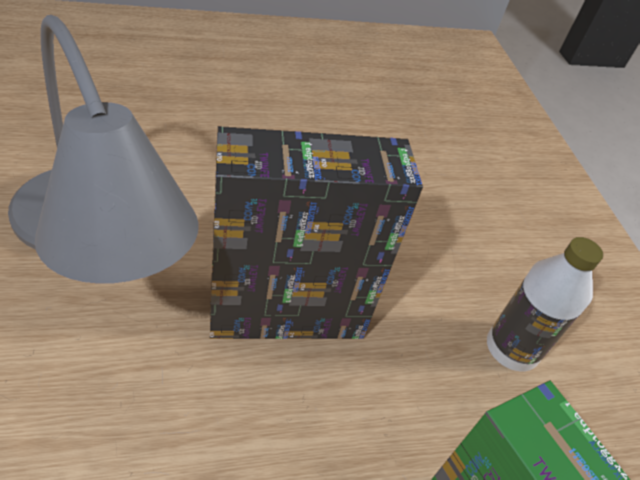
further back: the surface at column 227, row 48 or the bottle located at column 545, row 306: surface at column 227, row 48
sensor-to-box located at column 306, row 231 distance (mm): 481
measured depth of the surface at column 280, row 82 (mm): 907
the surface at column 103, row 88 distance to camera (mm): 827
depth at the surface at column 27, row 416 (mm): 508
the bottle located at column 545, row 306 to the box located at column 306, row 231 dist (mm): 240
